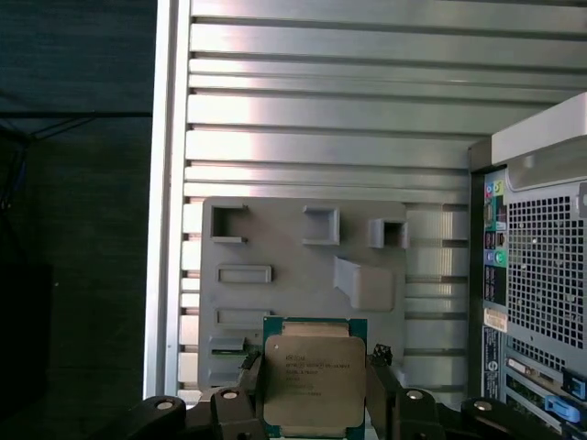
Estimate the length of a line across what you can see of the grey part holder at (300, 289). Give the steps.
Physical span ≈ 21.6 cm
Opposite edges: (201, 292), (404, 292)
Span in pixels = 404 - 201 = 203 px
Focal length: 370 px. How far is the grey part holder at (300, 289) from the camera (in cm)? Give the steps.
Distance from the camera = focal length · physical span / span in pixels = 370 · 21.6 / 203 = 39.4 cm
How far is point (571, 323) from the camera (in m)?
0.264
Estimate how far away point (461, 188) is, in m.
0.400
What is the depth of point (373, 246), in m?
0.368
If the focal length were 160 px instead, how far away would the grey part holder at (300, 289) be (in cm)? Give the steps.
Distance from the camera = focal length · physical span / span in pixels = 160 · 21.6 / 203 = 17.0 cm
